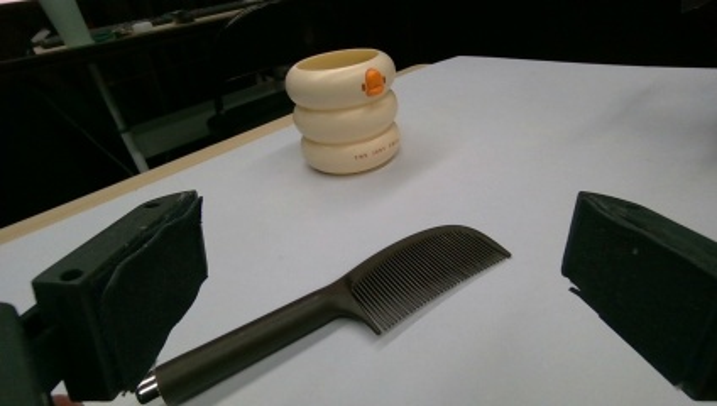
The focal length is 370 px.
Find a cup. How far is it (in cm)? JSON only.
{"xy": [339, 80], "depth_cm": 30.4}
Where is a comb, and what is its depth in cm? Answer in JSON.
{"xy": [426, 263], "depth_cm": 23.1}
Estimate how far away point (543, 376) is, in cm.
16.8
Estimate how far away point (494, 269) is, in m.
0.228
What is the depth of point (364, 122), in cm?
32.5
